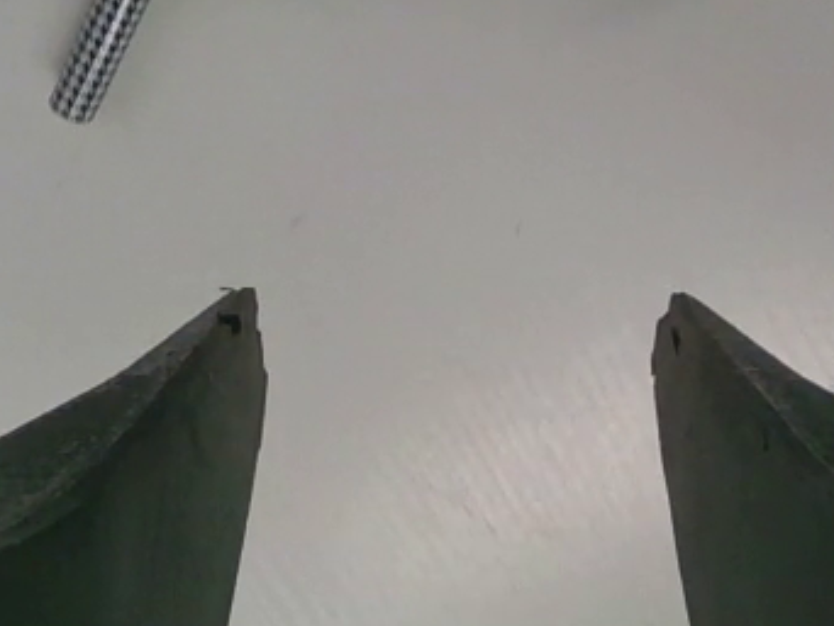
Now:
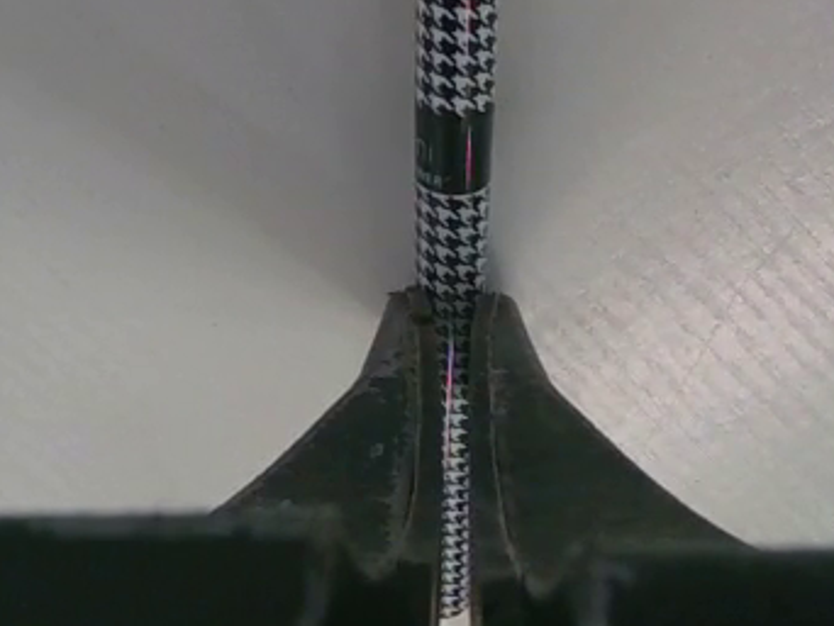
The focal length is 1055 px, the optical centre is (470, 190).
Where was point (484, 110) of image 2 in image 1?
out of view
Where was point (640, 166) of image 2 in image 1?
out of view
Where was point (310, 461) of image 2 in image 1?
on the gripper
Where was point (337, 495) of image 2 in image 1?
on the gripper
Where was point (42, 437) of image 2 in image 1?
out of view
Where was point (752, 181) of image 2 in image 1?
out of view
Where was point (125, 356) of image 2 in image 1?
out of view
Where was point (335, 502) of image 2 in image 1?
on the gripper
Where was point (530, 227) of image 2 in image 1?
out of view
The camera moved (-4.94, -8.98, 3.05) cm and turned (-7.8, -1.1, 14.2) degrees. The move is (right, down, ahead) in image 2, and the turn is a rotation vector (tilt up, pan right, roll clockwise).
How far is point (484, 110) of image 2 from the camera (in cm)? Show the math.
In image 1: out of view, so can't triangulate
Depth by eye ~ 12.8 cm
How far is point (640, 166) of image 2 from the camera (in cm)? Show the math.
In image 1: out of view, so can't triangulate
Depth by eye ~ 13.7 cm
